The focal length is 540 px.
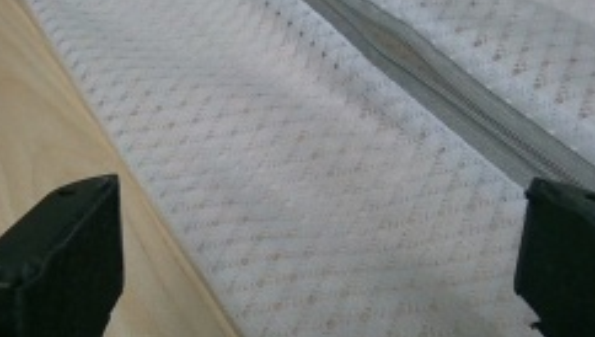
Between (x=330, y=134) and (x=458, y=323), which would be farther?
(x=330, y=134)

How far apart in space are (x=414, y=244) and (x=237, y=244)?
43mm

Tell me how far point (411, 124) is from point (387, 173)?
1.6cm

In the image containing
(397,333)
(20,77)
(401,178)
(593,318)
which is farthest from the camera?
(20,77)

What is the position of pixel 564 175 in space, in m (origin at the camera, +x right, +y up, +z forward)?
(0.066, -0.002, 0.136)

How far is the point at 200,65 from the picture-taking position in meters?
0.171

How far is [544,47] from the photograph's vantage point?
0.147 metres

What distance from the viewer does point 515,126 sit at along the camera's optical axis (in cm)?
14.3

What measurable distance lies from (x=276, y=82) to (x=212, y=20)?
39 mm

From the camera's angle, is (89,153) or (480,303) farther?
(89,153)

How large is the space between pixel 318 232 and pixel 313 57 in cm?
6.2

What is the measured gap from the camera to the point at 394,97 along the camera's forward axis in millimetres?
153

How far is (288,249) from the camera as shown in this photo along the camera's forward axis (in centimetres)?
13.1

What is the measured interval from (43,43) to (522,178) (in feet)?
0.521

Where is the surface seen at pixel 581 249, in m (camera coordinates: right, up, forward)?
(0.041, -0.012, 0.080)

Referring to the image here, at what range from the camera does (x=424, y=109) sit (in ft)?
0.491

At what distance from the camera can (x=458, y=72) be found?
0.492ft

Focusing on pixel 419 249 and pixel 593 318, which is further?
pixel 419 249

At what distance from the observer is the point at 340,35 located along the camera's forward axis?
0.165 m

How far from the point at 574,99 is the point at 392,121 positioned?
0.046 metres

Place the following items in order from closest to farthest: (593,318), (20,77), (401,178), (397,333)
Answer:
(593,318)
(397,333)
(401,178)
(20,77)

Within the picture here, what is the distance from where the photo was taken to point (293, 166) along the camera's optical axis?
14.6 centimetres

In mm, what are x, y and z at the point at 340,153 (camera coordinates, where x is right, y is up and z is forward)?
(12, 4, 148)
